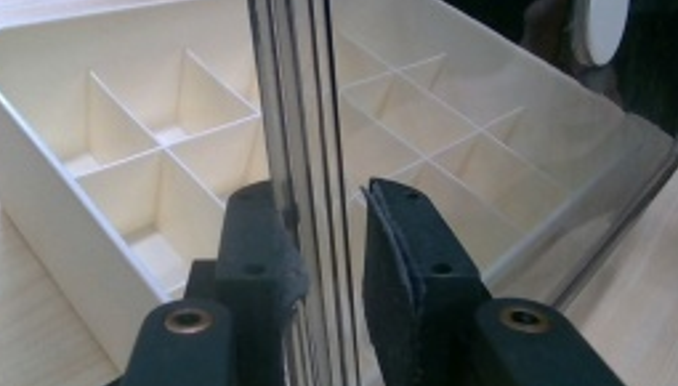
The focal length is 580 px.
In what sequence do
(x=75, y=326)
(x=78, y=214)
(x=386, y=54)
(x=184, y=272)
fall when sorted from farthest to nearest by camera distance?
(x=184, y=272) → (x=75, y=326) → (x=78, y=214) → (x=386, y=54)

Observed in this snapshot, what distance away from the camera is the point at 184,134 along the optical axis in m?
0.32

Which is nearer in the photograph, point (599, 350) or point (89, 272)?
point (89, 272)

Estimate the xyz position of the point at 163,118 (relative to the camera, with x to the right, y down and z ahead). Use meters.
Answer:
(-0.097, -0.041, 0.310)

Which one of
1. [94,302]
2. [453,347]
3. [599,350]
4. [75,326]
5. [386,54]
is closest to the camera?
[453,347]

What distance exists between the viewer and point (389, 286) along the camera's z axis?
8.8cm

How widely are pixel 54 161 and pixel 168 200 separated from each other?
74 millimetres

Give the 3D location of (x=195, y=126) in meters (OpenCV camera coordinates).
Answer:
(-0.080, -0.037, 0.312)

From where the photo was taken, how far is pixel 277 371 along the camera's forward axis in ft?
0.27

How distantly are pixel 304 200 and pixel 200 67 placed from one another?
228mm

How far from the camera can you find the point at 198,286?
0.09m

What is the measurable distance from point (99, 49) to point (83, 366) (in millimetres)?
145

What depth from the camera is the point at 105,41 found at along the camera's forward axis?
0.26 metres

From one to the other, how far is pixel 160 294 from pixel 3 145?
0.347 ft

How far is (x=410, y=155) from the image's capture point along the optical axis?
151 mm

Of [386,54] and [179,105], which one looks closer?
[386,54]

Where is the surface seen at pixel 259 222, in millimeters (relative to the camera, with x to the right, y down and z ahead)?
(-13, 5, 93)

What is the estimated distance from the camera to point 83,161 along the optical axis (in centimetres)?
28.1

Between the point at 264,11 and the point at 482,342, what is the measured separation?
5.1cm

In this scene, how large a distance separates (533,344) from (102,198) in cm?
20.1

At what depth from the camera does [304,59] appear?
3.17 inches

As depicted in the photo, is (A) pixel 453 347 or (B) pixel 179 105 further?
(B) pixel 179 105

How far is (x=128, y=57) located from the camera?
0.28 m
